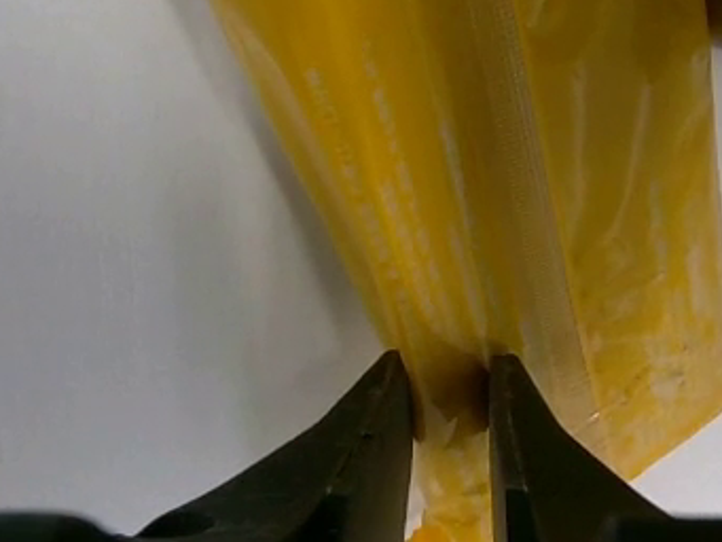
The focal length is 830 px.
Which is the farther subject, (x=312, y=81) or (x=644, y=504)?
(x=312, y=81)

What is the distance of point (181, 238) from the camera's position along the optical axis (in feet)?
0.46

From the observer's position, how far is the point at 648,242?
0.16 m

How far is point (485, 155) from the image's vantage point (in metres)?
0.14

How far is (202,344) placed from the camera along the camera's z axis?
0.497 feet

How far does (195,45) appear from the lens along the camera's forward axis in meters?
0.13

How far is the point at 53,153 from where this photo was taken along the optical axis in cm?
12.8

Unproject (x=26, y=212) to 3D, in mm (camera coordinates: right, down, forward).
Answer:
(-49, -9, 131)

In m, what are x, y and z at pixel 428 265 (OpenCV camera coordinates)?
(0.012, -0.001, 0.143)

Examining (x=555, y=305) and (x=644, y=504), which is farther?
(x=555, y=305)

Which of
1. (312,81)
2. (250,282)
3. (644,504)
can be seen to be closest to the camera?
(644,504)

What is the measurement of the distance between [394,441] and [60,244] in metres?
0.06

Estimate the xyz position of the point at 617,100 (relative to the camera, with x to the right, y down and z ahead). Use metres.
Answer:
(0.047, -0.031, 0.147)

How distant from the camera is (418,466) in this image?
15.7cm

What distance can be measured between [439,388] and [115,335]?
56 mm

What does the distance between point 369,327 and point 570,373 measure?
0.04 metres

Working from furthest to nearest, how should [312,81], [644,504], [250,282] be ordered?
[250,282] > [312,81] > [644,504]

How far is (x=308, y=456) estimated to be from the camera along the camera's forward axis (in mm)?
97

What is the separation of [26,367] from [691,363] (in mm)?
137

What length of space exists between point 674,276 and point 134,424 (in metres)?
0.11

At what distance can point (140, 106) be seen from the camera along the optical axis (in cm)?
13.0

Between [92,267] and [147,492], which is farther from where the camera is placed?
[147,492]
